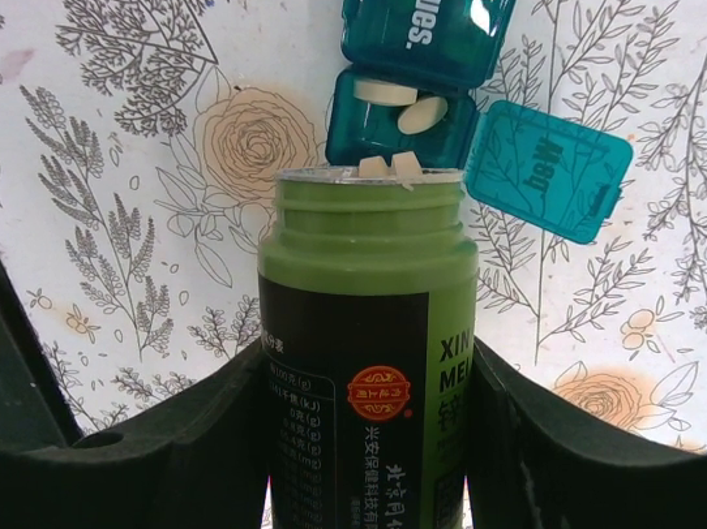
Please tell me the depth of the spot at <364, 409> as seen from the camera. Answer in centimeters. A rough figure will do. 10 cm
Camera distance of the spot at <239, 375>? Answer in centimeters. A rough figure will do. 11 cm
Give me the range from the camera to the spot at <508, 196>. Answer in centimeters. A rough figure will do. 14 cm
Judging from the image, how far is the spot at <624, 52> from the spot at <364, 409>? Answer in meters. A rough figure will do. 0.13 m
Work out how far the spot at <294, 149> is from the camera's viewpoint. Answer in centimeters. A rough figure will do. 17 cm
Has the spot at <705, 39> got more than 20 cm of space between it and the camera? No
